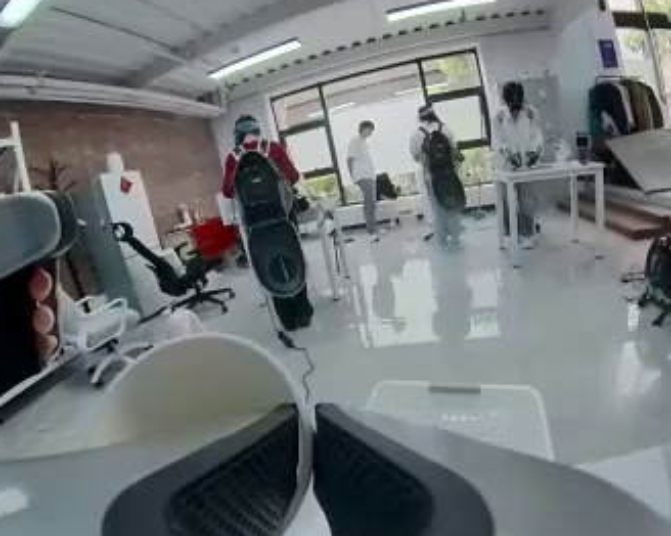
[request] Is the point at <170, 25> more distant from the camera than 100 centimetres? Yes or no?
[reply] Yes
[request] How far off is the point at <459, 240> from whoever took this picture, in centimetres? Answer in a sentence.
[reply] Measured from the camera, the point at <459, 240> is 350.2 centimetres away.
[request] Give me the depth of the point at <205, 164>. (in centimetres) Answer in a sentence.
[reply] The point at <205, 164> sits 487.0 centimetres from the camera.
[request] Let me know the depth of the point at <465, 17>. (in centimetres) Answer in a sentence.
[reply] From where the picture was taken, the point at <465, 17> is about 359.1 centimetres away.
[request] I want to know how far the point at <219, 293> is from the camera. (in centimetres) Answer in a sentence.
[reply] The range from the camera to the point at <219, 293> is 304.5 centimetres.
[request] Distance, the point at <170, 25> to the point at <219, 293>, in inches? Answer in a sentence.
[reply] The point at <170, 25> and the point at <219, 293> are 112.5 inches apart.
